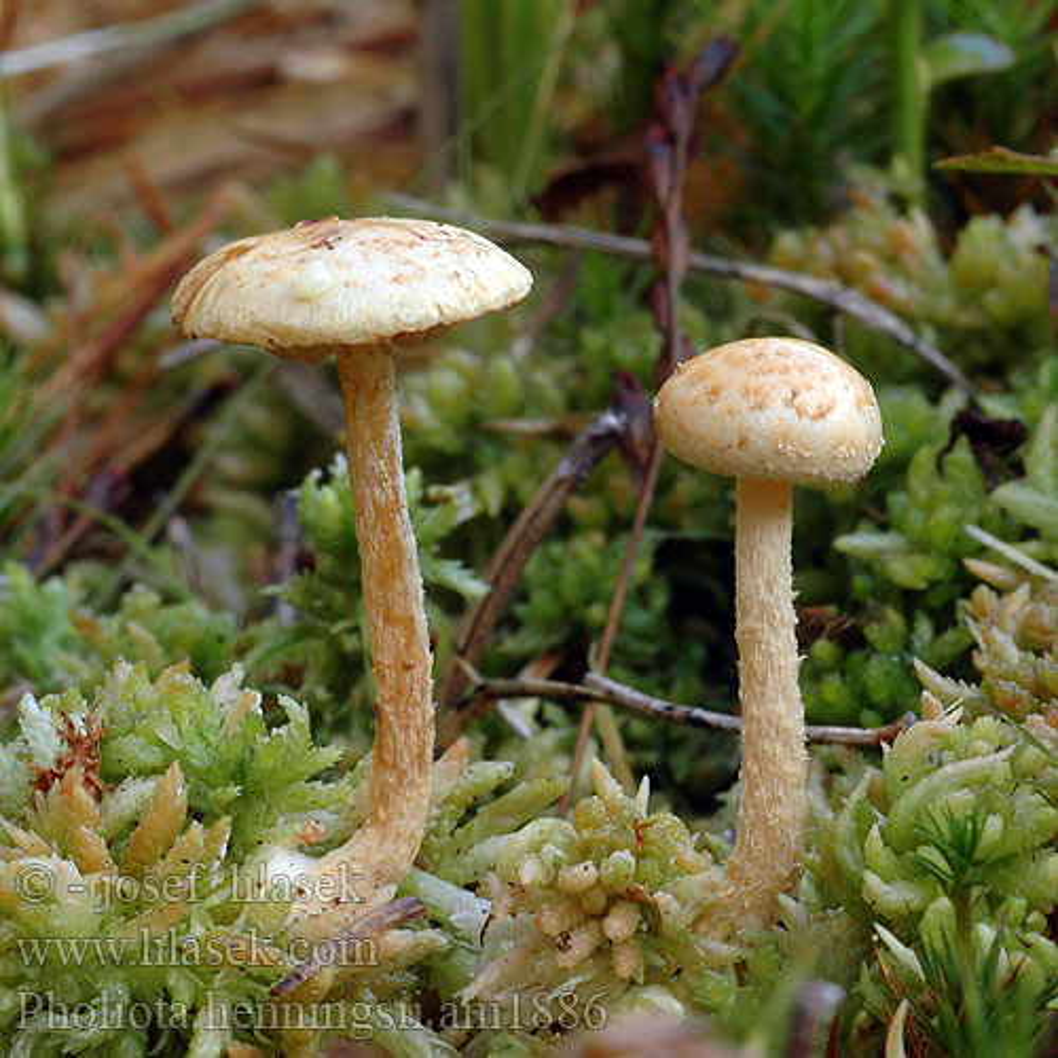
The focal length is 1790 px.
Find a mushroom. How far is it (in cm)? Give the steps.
Position in the image: (365, 326)
Endpoints: (345, 225), (390, 891)
Size in the image = sqrt((390 - 345)**2 + (891 - 225)**2) = 668 px
Real size ~ 5.1 cm
Depth = focal length * real size / size in the image = 1790 * 5.1 / 668 = 13.7 cm
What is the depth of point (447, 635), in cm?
19.1
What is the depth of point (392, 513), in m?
0.15
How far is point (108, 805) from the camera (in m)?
0.15
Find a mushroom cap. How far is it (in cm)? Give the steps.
Position in the image: (348, 284)
Endpoints: (174, 301), (525, 271)
Size in the image = sqrt((525 - 174)**2 + (301 - 271)**2) = 352 px
Real size ~ 2.6 cm
Depth = focal length * real size / size in the image = 1790 * 2.6 / 352 = 13.2 cm
